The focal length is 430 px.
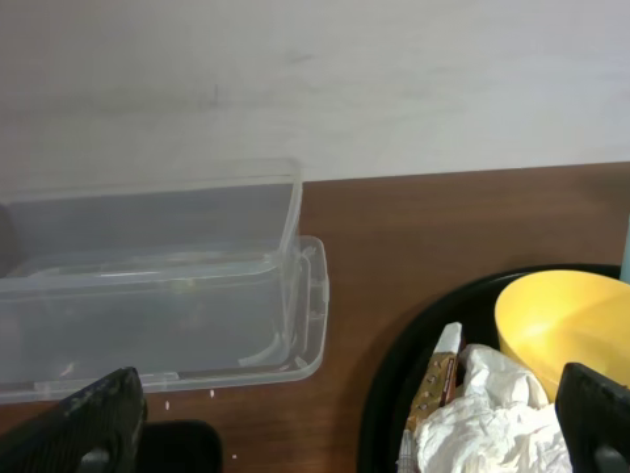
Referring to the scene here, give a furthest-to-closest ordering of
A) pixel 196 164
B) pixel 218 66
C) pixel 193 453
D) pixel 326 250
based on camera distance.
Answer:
pixel 196 164
pixel 218 66
pixel 326 250
pixel 193 453

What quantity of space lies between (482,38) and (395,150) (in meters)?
0.18

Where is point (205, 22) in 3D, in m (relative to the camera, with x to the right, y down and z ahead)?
(-0.134, -0.264, 0.540)

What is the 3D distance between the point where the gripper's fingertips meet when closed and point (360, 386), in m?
0.23

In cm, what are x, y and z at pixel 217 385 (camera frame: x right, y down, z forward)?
(-7.1, 11.0, 32.3)

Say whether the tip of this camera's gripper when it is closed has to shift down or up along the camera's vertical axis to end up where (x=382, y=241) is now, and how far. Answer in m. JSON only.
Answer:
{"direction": "up", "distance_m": 0.029}

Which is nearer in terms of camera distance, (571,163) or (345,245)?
(345,245)

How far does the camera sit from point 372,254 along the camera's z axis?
457 mm

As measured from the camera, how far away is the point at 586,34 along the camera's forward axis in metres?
0.52

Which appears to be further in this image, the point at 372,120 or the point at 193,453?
the point at 372,120

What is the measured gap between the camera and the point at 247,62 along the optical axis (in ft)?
1.84

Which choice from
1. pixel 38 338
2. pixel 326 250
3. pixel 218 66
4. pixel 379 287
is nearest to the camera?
pixel 38 338

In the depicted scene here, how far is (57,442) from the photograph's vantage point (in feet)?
0.24

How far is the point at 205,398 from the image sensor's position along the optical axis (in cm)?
31.5

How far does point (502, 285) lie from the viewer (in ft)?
1.19

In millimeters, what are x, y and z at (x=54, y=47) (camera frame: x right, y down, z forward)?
(-326, -238, 566)

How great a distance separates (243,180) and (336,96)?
209 mm

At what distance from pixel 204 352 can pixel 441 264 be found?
0.24 m

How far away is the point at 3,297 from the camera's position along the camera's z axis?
279mm

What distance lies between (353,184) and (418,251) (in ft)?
0.64

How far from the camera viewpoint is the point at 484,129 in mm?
586

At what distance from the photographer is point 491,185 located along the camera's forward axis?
573 mm

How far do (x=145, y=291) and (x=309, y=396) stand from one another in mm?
133

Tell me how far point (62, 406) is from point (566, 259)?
0.45 m

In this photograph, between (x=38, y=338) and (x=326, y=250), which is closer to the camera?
(x=38, y=338)

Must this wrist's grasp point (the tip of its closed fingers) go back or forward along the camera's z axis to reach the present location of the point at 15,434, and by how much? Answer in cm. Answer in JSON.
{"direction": "back", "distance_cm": 2.6}

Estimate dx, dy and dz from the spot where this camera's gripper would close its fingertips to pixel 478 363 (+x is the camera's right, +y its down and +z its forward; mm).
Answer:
(98, 48, 172)
